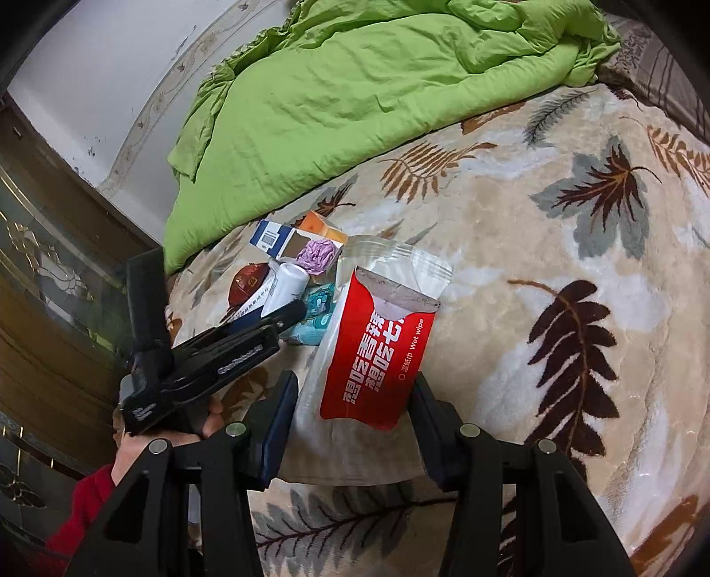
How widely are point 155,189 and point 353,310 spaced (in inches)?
49.80

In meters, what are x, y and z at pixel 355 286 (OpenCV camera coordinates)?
(0.002, -0.008, 0.106)

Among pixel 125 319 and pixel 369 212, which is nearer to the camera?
pixel 369 212

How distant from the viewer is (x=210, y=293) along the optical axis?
413 mm

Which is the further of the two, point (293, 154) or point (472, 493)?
point (293, 154)

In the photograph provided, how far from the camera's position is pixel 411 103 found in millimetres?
333

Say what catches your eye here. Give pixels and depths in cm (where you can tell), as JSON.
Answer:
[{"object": "red sleeve", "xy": [84, 502]}, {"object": "red wet-wipe packet", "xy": [377, 355], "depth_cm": 10.4}, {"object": "leaf-patterned bed", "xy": [533, 249], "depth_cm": 16.0}]

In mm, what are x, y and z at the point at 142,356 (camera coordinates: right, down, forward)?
(-126, 30, 128)

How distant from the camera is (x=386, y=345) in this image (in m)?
0.105

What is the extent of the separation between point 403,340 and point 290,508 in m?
0.149

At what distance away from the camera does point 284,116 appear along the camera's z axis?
1.441 ft

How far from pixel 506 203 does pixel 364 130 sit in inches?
11.49

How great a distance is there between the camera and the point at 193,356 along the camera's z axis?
0.153 m

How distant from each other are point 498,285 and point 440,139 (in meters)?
0.270

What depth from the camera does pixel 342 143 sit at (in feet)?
1.302

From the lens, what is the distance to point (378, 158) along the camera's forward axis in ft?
1.249

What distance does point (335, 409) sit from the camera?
10.1 centimetres

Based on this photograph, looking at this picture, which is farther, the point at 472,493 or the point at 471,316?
the point at 471,316
